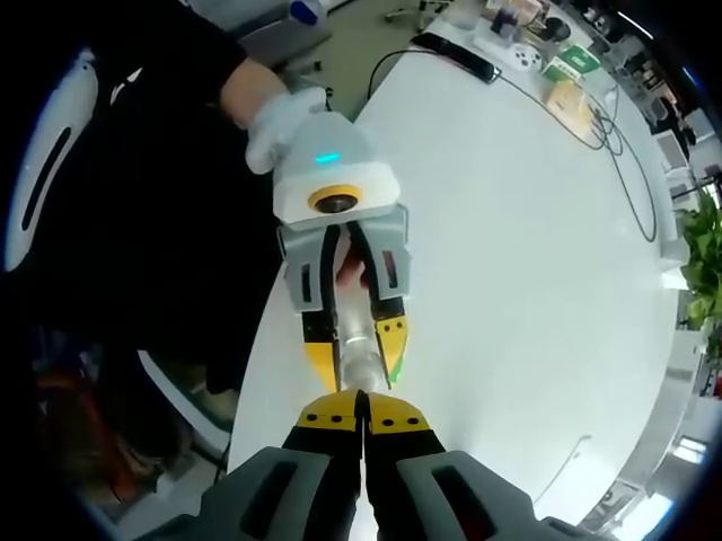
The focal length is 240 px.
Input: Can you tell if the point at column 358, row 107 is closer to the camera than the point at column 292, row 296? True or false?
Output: False.
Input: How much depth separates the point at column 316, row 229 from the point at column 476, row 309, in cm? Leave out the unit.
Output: 7.5
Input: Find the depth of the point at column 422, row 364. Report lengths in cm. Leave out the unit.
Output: 23.1
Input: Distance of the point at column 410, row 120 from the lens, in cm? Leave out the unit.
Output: 24.6
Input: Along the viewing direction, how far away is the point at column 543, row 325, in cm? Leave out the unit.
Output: 24.2
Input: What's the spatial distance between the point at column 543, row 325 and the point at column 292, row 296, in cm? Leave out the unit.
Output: 28.7
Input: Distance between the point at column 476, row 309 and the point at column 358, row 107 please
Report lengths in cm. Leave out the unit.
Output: 29.2
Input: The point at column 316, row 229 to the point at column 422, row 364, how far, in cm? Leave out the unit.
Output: 16.7
